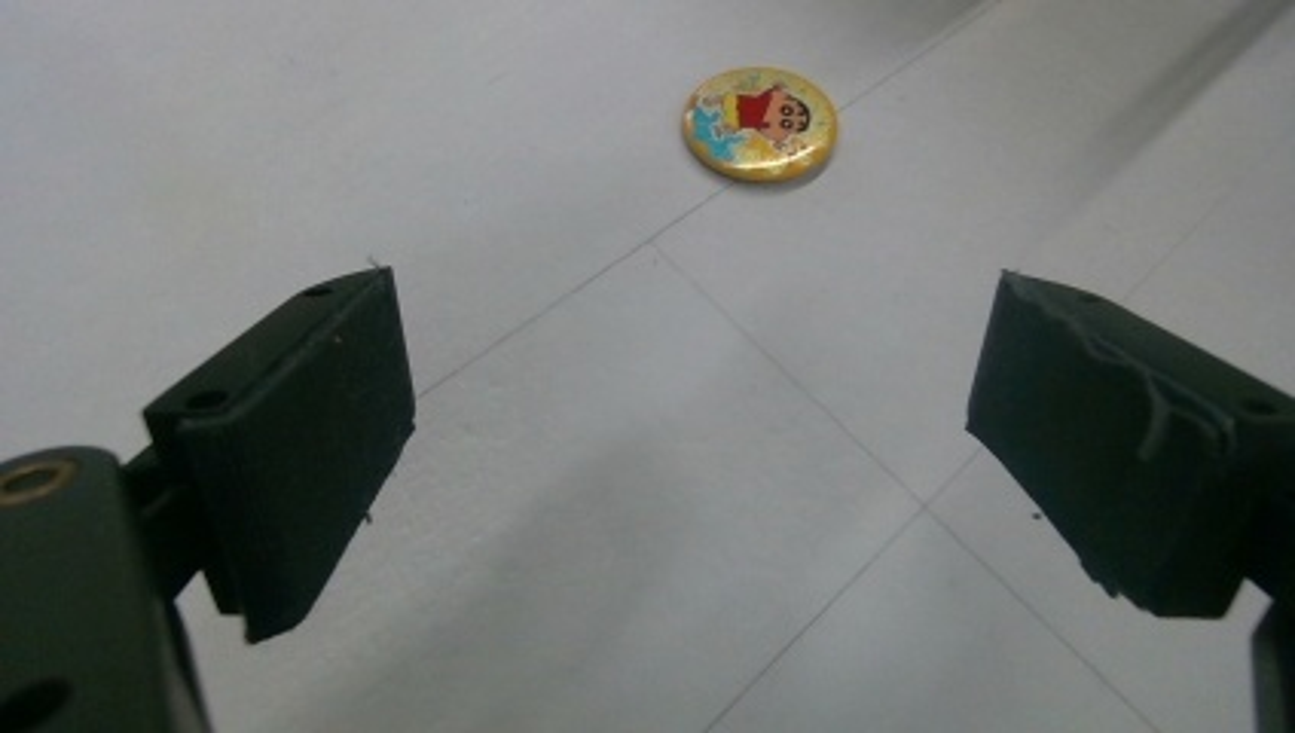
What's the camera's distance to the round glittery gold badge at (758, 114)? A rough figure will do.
About 19 centimeters from the camera.
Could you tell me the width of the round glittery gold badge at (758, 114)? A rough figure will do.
Best guess: 4 centimeters.
